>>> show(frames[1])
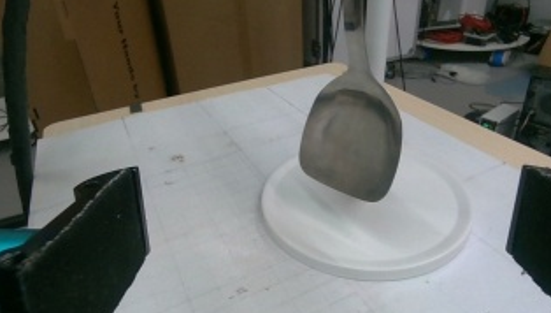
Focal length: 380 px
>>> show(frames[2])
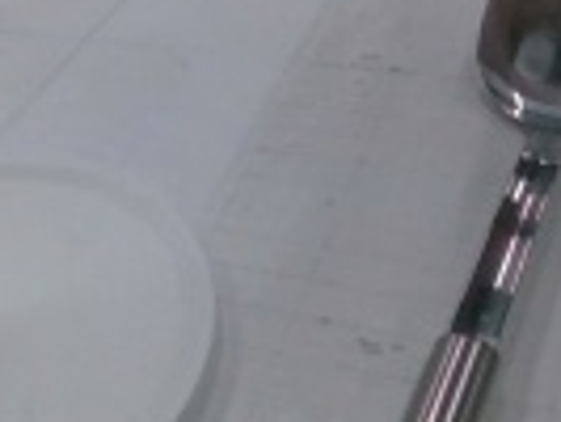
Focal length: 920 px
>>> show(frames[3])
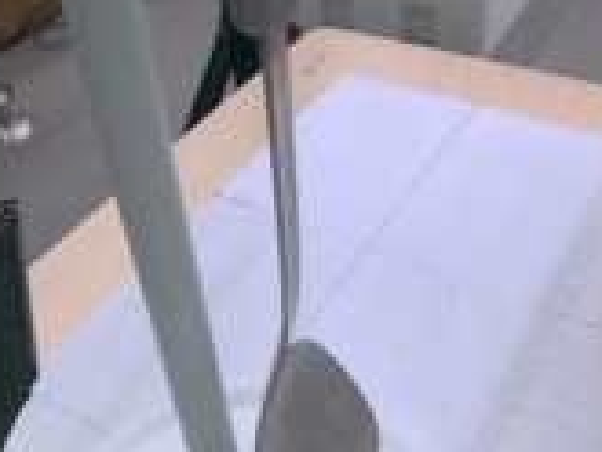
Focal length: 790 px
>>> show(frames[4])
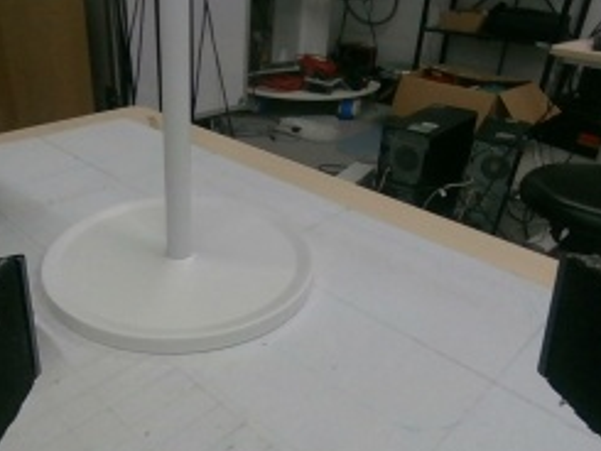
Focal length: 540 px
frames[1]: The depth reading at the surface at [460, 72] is 106 inches.
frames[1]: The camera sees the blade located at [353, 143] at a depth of 12 inches.
